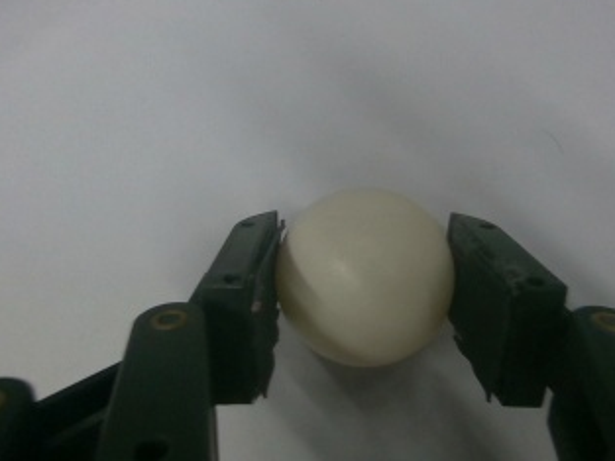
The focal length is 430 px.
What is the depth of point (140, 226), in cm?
12.6
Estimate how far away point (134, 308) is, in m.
0.118
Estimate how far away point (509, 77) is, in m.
0.135
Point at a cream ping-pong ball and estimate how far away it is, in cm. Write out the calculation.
Pixel: (364, 263)
Edges: (364, 189), (364, 365)
Span in the image = 365 − 189 = 176 px
True span ≈ 3.5 cm
Depth = focal length × true span / span in the image = 430 × 3.5 / 176 = 8.6 cm
